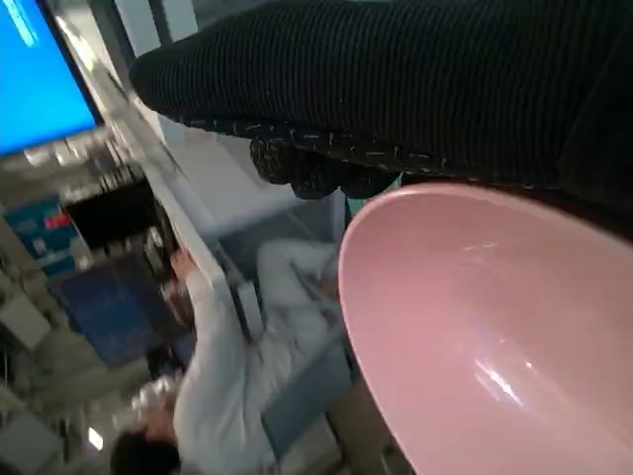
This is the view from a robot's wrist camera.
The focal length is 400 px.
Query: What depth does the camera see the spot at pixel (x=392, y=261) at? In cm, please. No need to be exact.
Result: 14
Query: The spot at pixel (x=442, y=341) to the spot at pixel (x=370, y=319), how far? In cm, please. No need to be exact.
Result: 3
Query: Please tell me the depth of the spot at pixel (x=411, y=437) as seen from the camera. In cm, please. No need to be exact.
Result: 16
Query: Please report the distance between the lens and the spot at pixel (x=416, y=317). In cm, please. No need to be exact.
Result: 16
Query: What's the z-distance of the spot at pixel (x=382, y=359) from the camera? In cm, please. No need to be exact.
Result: 16
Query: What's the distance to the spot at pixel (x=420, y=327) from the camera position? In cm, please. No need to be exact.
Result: 16
